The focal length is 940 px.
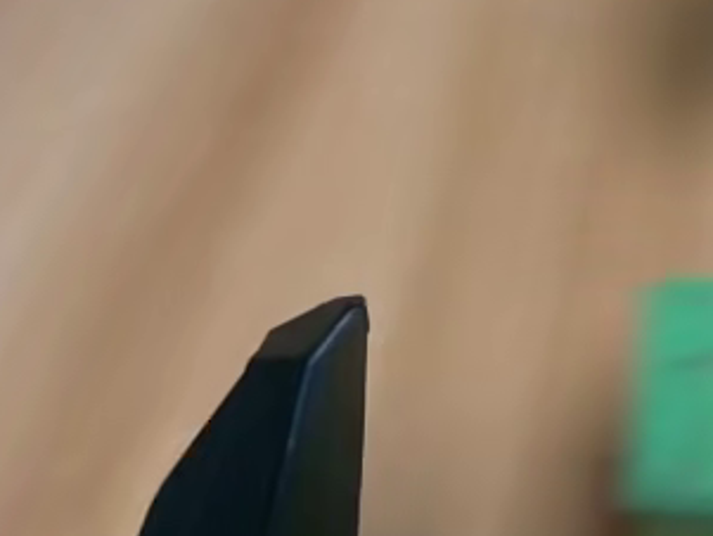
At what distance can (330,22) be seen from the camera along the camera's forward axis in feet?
1.123

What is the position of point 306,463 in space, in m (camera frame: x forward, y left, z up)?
(0.093, 0.005, -0.019)

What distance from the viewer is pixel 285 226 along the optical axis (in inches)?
11.59

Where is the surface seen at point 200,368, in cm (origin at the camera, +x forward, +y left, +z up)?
(27.4, 4.3, -2.8)

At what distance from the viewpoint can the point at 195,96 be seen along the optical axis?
33.8cm

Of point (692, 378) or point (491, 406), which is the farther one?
point (491, 406)

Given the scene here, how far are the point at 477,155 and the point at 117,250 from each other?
116mm

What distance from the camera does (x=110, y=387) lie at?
10.98 inches

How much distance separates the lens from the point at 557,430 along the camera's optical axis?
0.232m

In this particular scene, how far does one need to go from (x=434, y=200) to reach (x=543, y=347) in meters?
0.062

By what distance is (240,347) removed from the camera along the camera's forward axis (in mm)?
274

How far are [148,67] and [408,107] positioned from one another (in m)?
0.102

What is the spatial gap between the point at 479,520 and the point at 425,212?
0.097 metres

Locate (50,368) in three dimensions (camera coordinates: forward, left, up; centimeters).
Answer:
(28.8, 8.7, -2.9)

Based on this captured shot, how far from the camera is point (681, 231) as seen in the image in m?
0.254

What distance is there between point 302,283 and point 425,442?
6.6 centimetres

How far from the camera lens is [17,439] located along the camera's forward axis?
0.912ft

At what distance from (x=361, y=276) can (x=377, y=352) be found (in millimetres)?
27

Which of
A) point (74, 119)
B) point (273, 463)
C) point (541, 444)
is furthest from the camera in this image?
point (74, 119)

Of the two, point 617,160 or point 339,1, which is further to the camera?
point 339,1

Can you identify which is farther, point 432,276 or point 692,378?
point 432,276

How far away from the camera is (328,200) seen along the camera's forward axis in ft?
0.972

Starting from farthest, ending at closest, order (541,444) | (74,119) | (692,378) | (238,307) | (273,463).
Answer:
(74,119), (238,307), (541,444), (692,378), (273,463)
